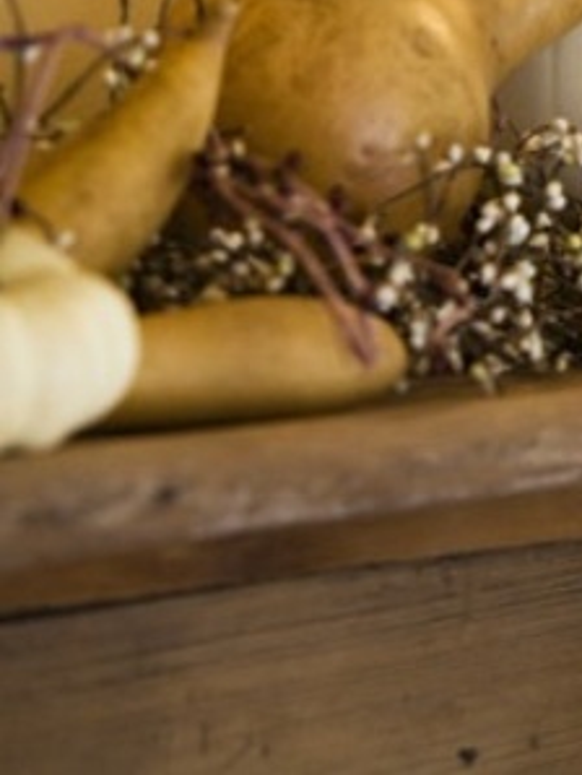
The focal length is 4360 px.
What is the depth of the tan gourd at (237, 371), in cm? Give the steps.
Edges: (124, 396), (407, 365)
Actual span ≈ 9.5 cm
Span in pixels = √((407 − 124)² + (396 − 365)²) = 285 px
Distance = focal length × actual span / span in pixels = 4360 × 9.5 / 285 = 145.3 cm
